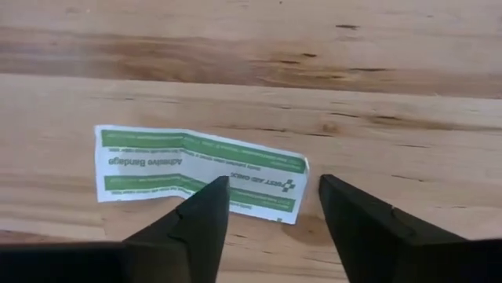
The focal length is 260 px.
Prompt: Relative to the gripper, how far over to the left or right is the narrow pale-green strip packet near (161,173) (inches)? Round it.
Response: left 2

